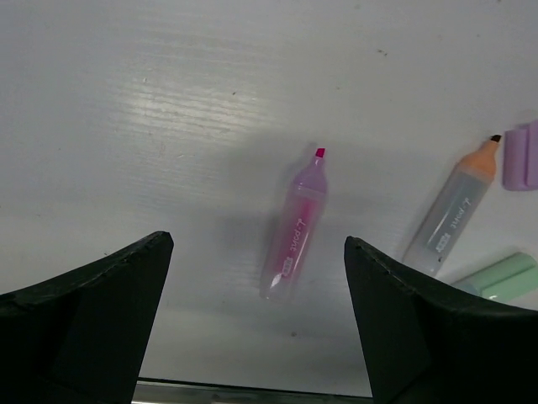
- How far to the left or right of where the gripper is pointing is the pink highlighter at (303, 208)?
A. right: 2.8 centimeters
B. left: 2.8 centimeters
- A
- Should the end effector go left or right so it's aligned with the orange-tipped highlighter at (469, 181)?
A. right
B. left
- A
- How far forward of the tool tip is the pink highlighter at (303, 208), along the tool axis?
A. 5.2 centimeters
B. 2.5 centimeters
- A
- How far in front of the tool tip does the orange-tipped highlighter at (469, 181) sit along the gripper's pointing direction, ignoring sideways offset?
A. 3.5 centimeters
B. 6.2 centimeters
- B
